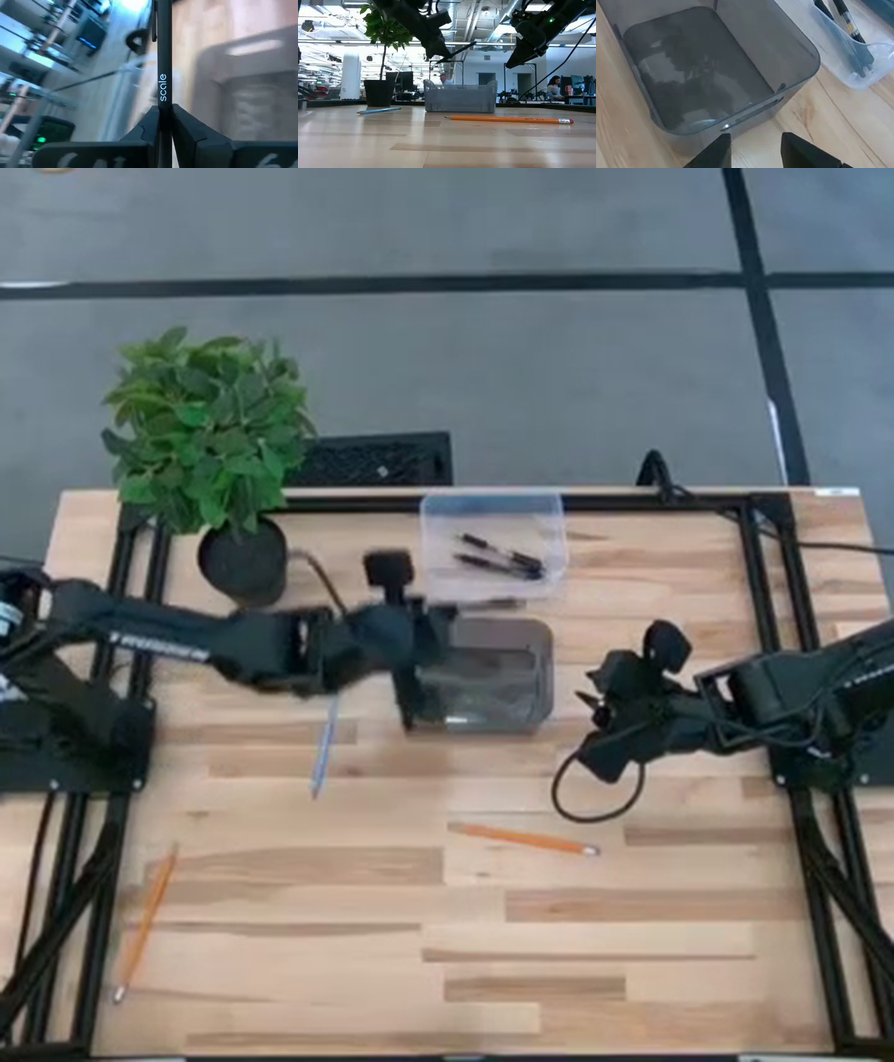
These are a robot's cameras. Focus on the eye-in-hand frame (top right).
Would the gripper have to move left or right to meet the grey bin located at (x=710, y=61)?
Left.
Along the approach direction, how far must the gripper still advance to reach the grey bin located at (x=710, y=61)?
18.3 cm.
